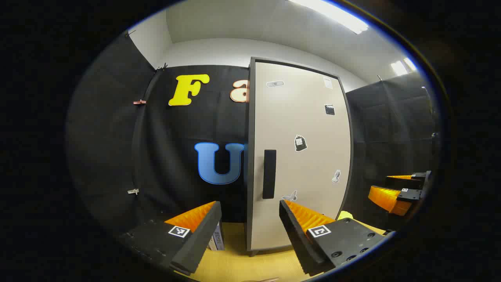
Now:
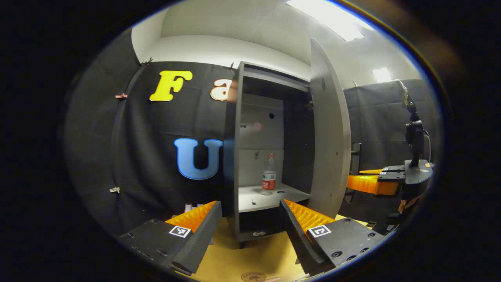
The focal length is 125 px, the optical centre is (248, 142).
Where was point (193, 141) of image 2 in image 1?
[213, 145]
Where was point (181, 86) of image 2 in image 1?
[198, 90]
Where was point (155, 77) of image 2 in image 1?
[172, 82]
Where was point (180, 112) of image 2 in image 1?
[199, 115]
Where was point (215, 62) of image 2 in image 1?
[232, 64]
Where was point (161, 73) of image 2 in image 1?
[177, 77]
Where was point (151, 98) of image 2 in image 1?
[169, 103]
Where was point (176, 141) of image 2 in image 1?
[196, 146]
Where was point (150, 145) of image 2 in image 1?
[170, 149]
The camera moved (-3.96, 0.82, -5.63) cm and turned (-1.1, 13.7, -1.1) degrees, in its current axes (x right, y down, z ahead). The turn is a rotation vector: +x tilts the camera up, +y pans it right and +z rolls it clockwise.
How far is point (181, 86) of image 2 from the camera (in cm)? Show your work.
Same point in image 1: (198, 90)
Lens distortion: too large to triangulate
Depth ≈ 73.7 cm
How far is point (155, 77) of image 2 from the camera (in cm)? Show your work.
Same point in image 1: (172, 82)
Lens distortion: too large to triangulate
Depth ≈ 63.8 cm
